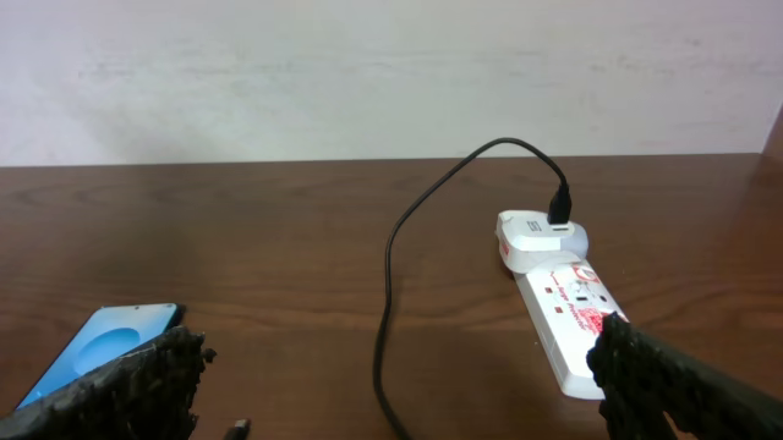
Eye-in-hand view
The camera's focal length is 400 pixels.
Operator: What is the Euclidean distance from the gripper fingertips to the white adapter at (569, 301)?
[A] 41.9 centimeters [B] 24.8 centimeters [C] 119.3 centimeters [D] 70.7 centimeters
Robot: [B]
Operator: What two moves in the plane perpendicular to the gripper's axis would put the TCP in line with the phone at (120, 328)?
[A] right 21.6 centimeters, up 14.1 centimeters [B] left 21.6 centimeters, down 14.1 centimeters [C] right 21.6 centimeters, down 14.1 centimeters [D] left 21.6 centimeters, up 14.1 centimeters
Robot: [B]
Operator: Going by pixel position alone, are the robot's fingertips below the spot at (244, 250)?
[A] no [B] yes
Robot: [B]
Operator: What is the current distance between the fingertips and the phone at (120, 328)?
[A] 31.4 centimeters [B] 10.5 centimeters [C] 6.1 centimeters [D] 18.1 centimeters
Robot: [A]
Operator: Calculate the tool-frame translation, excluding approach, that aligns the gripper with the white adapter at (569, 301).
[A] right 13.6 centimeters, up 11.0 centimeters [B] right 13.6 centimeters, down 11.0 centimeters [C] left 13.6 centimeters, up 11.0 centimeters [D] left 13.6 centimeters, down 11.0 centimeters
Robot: [B]
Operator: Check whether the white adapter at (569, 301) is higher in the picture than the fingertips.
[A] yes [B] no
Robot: [A]
